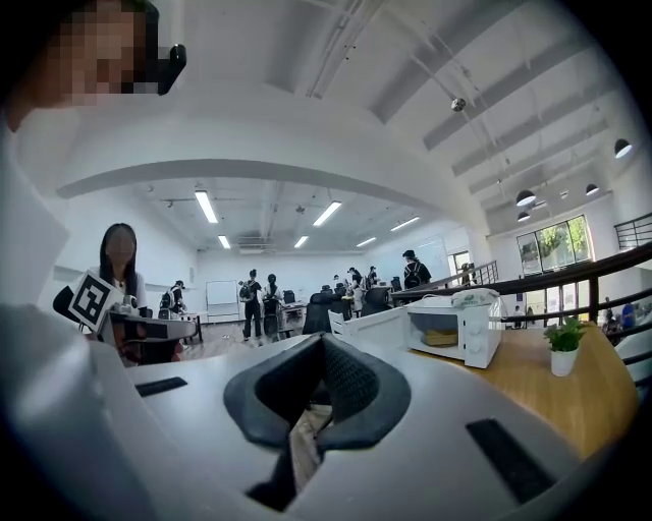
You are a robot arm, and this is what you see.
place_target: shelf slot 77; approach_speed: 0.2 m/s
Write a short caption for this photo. A fisheye view of a bright, high-ceilinged room with desks and several people in the background.
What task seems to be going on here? It isn't clear, but the empty gripper may be getting ready to handle something on the desk.
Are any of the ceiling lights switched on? Yes, several are lit.
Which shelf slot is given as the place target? Shelf slot 77
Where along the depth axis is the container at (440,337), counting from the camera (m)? 0.60 meters.
